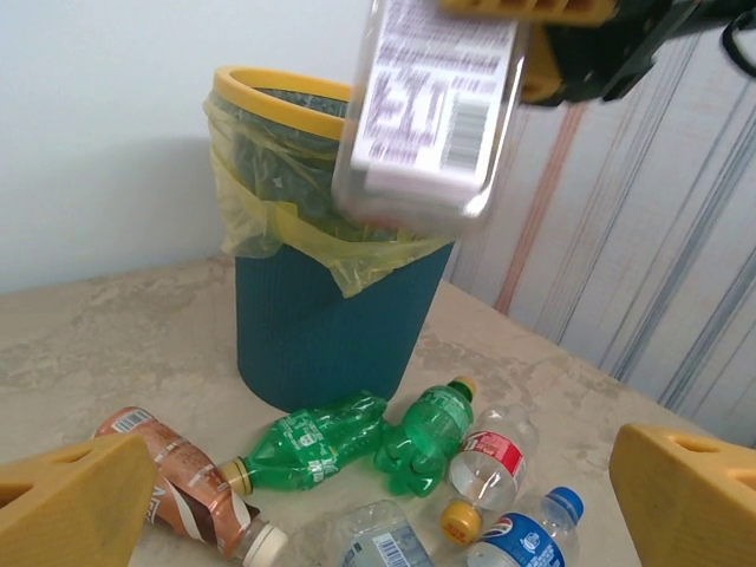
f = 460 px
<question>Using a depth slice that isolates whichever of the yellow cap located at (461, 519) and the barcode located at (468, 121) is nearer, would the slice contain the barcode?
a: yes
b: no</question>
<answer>a</answer>
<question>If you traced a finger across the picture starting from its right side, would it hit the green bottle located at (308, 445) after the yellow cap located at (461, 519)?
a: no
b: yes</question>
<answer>b</answer>
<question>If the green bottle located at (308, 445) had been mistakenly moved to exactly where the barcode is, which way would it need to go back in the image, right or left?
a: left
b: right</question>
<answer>a</answer>
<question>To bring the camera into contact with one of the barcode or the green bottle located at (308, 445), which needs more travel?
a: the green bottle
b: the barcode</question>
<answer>a</answer>
